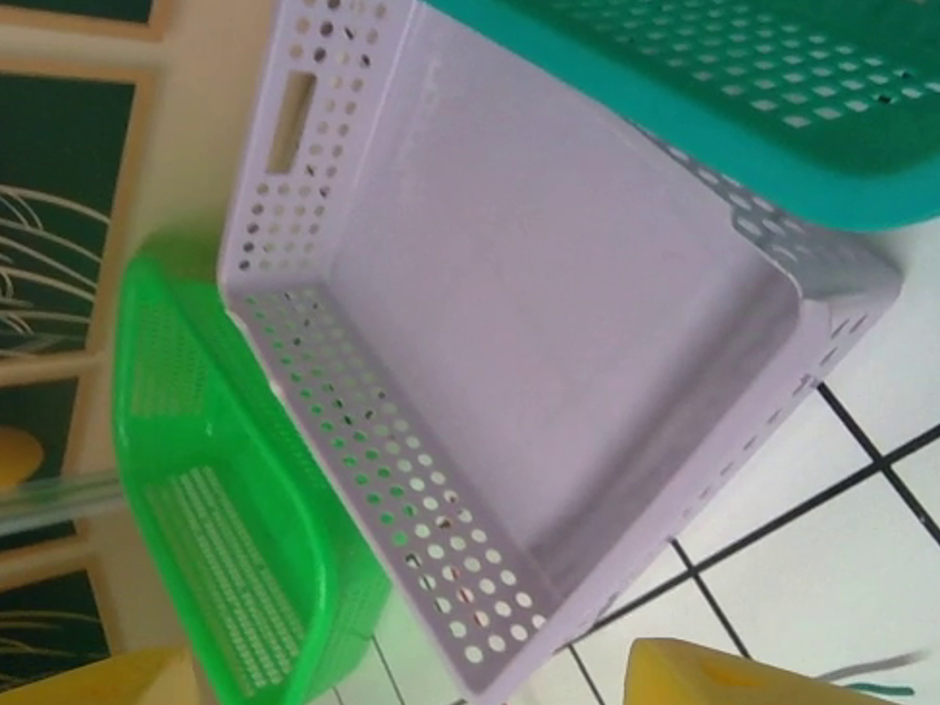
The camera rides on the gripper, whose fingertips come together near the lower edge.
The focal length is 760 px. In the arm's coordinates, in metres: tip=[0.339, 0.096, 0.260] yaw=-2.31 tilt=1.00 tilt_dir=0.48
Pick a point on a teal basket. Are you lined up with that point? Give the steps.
Teal basket: pixel (823, 66)
Spot straight below the gripper: right of the image
Gap right in the image ≈ -0.057 m
Gap up in the image ≈ 0.109 m
Image right, in the arm's axes = (cos(yaw), sin(yaw)) = (cos(-2.31), sin(-2.31)) = (-0.674, -0.739)
Image up, in the arm's axes = (-sin(yaw), cos(yaw)) = (0.739, -0.674)
Move = gap right × image right + gap up × image up = -0.057 × (-0.674, -0.739) + 0.109 × (0.739, -0.674) = (0.119, -0.031) m
Goal = tip + move = (0.339, 0.096) + (0.119, -0.031) = (0.458, 0.065) m
Length of the move = √(0.119² + (-0.031)²) = 0.123 m
Lined up (within 0.02 m)? 0.123 ≥ 0.02, so no
